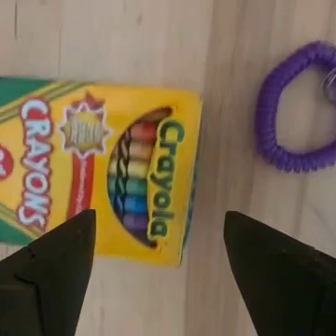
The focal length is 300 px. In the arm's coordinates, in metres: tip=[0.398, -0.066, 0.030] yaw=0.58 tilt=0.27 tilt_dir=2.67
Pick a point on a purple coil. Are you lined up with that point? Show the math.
Purple coil: pixel (313, 106)
Where the gripper would land: (168, 210)
Offset right in the image ≈ 0.062 m
Offset up in the image ≈ 0.043 m
Image right, in the arm's axes = (cos(yaw), sin(yaw)) = (cos(0.58), sin(0.58)) = (0.836, 0.548)
Image up, in the arm's axes = (-sin(yaw), cos(yaw)) = (-0.548, 0.836)
Move = offset right × image right + offset up × image up = 0.062 × (0.836, 0.548) + 0.043 × (-0.548, 0.836) = (0.028, 0.070) m
Goal = tip + move = (0.398, -0.066) + (0.028, 0.070) = (0.426, 0.004) m
Distance to move = √(0.028² + 0.070²) = 0.075 m
Lined up (within 0.02 m)? 0.075 ≥ 0.02, so no
